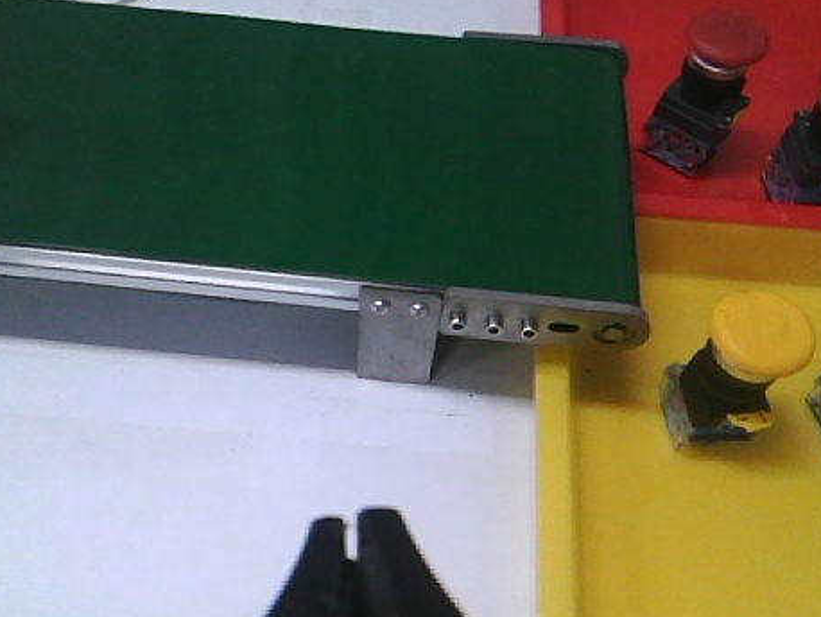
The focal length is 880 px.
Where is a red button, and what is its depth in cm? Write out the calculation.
Pixel: (725, 38)
Edge pixels: (689, 39), (768, 39)
Size in the image = 768 − 689 = 79 px
Physical size ≈ 3.5 cm
Depth = focal length × physical size ÷ size in the image = 880 × 3.5 ÷ 79 = 39.0 cm
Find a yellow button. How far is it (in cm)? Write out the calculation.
Pixel: (760, 334)
Edge pixels: (761, 291), (761, 381)
Size in the image = 381 − 291 = 90 px
Physical size ≈ 3.5 cm
Depth = focal length × physical size ÷ size in the image = 880 × 3.5 ÷ 90 = 34.2 cm
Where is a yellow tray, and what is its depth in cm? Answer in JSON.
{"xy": [734, 587], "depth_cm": 35.2}
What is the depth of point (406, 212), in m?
0.367
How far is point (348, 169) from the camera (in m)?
0.379
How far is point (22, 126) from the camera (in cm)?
38.9
